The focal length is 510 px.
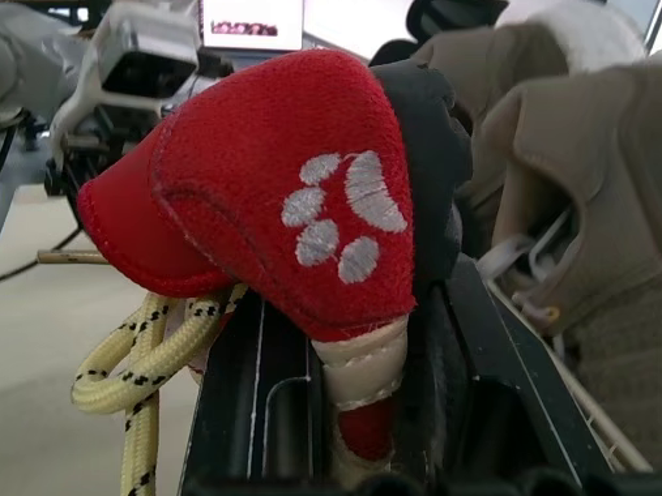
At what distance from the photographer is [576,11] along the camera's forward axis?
0.867 feet

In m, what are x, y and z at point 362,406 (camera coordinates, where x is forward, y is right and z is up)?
(0.065, 0.004, -0.020)

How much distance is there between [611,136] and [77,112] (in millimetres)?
243

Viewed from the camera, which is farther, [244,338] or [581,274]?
[581,274]

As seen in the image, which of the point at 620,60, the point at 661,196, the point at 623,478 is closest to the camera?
the point at 623,478

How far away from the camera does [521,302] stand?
0.23 meters

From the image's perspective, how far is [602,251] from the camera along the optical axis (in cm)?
19.5

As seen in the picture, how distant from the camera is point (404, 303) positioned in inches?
2.41

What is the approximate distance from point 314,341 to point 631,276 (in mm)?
170

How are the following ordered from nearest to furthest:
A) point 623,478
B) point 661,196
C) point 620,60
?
1. point 623,478
2. point 661,196
3. point 620,60

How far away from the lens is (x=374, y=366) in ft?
0.21

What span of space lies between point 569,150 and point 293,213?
0.17m

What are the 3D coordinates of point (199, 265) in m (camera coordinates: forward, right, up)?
(0.068, -0.018, -0.002)

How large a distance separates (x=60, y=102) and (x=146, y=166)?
11.15 inches

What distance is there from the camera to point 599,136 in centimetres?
18.9

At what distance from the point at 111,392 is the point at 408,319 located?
0.146ft

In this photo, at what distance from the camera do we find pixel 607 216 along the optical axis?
0.19 metres

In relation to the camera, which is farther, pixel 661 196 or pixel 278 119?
pixel 661 196

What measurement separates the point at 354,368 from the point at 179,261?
0.03 metres

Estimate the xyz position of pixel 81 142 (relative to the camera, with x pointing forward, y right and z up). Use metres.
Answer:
(0.252, -0.126, 0.053)

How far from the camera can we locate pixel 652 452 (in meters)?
0.20

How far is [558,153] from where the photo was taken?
197 millimetres

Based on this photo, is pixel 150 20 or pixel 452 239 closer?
pixel 452 239
